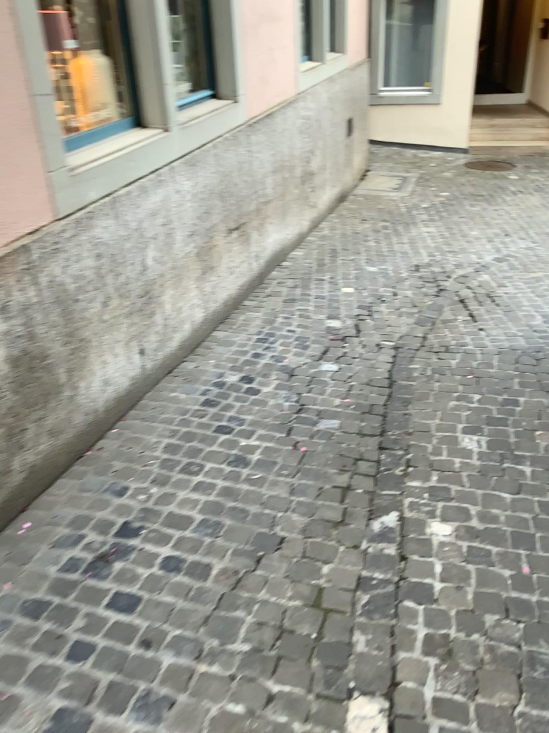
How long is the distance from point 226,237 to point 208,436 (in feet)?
5.59

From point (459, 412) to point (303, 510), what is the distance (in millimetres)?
1084

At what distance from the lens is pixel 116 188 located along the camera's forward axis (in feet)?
9.41

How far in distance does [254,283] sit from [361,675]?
3.27 metres

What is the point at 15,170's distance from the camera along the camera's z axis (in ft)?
7.33

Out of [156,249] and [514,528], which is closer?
[514,528]

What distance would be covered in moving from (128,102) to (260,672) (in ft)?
8.87

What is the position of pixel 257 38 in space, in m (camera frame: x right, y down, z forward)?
(-0.11, -2.15, 4.20)

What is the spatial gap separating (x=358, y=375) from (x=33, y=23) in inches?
86.7

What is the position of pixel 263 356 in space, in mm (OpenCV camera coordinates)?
(-63, -55, 3711)

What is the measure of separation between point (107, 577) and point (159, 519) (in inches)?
12.9

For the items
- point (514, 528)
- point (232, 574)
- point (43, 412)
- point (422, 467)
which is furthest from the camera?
point (422, 467)

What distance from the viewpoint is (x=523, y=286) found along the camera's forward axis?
4831 millimetres

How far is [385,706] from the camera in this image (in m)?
1.70

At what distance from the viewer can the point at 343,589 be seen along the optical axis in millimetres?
2080

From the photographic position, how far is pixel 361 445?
287 centimetres

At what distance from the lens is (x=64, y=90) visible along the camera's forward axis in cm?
307

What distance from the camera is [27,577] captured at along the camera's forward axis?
6.88 ft

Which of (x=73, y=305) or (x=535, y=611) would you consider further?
(x=73, y=305)

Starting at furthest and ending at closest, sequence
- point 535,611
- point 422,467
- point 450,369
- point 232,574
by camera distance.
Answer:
point 450,369
point 422,467
point 232,574
point 535,611

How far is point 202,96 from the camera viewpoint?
4172mm

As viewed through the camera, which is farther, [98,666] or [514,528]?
[514,528]

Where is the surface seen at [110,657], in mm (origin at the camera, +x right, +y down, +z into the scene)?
(-457, 809, 1827)
